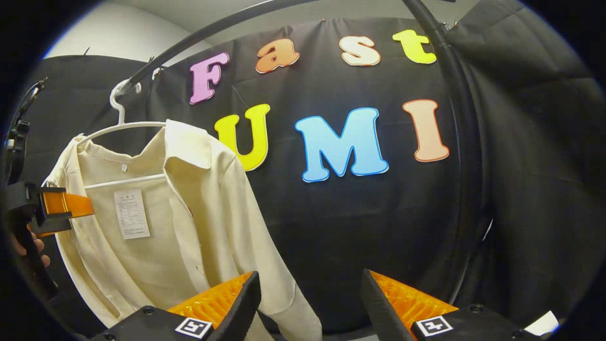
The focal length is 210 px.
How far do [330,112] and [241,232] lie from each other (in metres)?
0.69

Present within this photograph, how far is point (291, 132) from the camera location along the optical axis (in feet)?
2.82

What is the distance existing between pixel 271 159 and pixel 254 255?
0.61 metres

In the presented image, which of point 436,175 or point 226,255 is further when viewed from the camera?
point 436,175

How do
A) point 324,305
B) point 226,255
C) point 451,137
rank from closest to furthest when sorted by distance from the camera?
point 226,255, point 451,137, point 324,305

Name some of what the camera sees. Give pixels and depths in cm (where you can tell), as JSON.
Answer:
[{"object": "shirt", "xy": [173, 234], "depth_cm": 26.5}, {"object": "rail", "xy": [283, 3]}]

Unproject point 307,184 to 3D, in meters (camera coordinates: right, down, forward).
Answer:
(0.018, 0.063, 0.842)

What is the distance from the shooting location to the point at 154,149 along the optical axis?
249 millimetres

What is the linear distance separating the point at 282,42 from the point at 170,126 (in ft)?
3.06

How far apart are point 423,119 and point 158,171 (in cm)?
89.5

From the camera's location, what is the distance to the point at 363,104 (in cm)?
79.7

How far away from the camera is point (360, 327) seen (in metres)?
0.78

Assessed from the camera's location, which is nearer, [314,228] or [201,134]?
[201,134]

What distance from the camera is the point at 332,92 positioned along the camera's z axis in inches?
32.53

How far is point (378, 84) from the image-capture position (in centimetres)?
78.3

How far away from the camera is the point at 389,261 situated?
2.504 feet

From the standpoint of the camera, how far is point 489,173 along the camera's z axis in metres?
0.60

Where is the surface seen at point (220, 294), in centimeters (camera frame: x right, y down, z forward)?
(-5.2, 8.4, 9.7)
